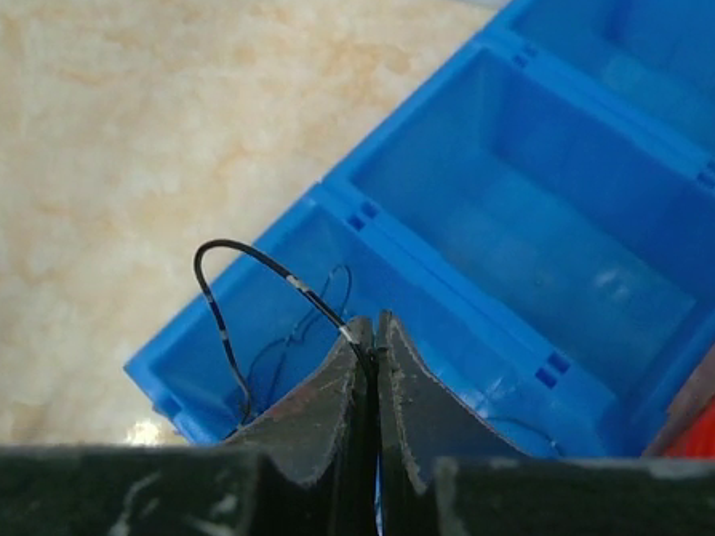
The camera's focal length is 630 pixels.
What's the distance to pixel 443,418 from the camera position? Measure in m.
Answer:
0.087m
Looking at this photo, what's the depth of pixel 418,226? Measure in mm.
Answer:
462mm
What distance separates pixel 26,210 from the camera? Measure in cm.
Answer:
52.5cm
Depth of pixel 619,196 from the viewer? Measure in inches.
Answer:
16.2in
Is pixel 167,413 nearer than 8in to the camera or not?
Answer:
no
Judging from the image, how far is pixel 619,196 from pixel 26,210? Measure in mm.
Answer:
462mm
